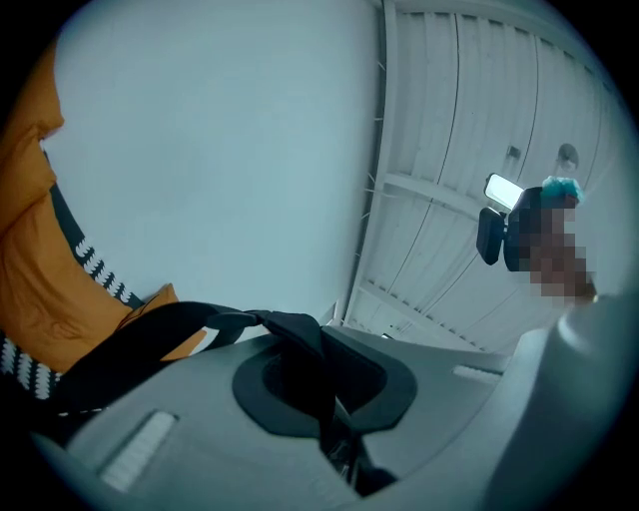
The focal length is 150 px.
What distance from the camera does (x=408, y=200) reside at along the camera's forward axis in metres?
1.725

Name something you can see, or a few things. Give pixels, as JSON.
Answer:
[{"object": "black strap", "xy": [180, 334]}]

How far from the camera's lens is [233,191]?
692mm

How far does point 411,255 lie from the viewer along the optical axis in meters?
2.102

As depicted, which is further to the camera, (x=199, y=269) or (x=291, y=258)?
(x=291, y=258)

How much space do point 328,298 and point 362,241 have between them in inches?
46.86

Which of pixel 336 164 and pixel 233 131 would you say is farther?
pixel 336 164

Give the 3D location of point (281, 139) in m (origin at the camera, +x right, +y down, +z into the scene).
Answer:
(-0.224, -0.668, 0.739)

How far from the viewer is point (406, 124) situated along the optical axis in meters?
1.227

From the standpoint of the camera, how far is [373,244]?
2.469 meters

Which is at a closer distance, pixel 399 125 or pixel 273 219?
pixel 273 219

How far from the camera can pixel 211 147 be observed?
50.5 cm

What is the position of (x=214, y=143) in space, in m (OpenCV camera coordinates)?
(-0.476, -0.500, 0.506)

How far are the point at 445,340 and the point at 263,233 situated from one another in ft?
11.448

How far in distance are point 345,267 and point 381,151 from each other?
1.830 m

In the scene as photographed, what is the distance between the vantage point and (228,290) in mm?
932

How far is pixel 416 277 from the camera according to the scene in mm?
2219

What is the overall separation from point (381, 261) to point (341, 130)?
7.030 ft
